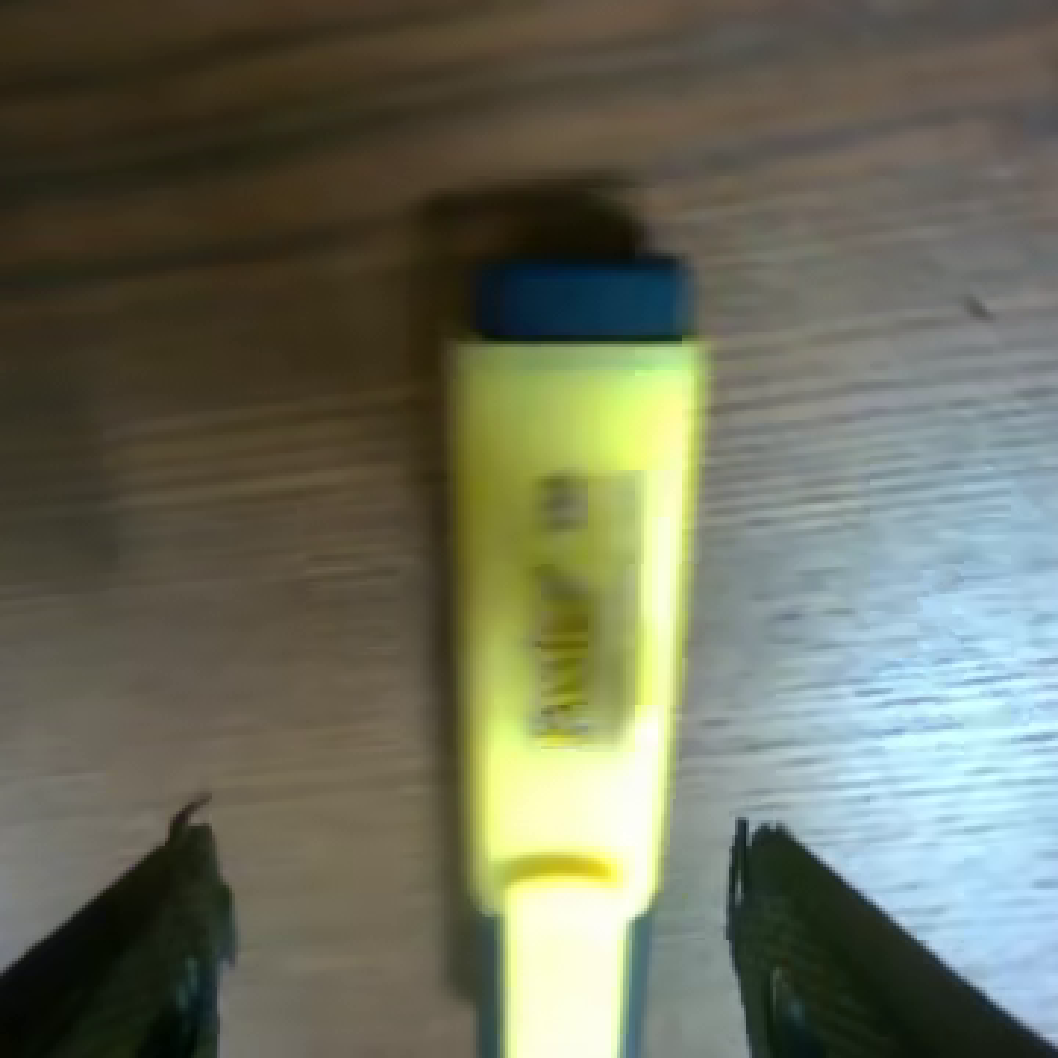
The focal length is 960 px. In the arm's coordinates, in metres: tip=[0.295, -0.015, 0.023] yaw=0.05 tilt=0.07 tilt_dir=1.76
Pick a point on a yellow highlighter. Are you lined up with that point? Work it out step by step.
Yellow highlighter: at (565, 648)
Going straight down, the gripper lands at: (486, 754)
Offset right in the picture ~ 0.009 m
Offset up in the picture ~ 0.015 m
Picture right, in the arm's axes = (cos(yaw), sin(yaw)) = (cos(0.05), sin(0.05)) = (0.999, 0.050)
Picture up, in the arm's axes = (-sin(yaw), cos(yaw)) = (-0.050, 0.999)
Move = offset right * picture right + offset up * picture up = 0.009 * (0.999, 0.050) + 0.015 * (-0.050, 0.999) = (0.008, 0.015) m
New position = tip + move = (0.295, -0.015) + (0.008, 0.015) = (0.303, 0.000) m
Distance to move = sqrt(0.008**2 + 0.015**2) = 0.017 m
Lined up (within 0.02 m)? 0.017 < 0.02, so yes
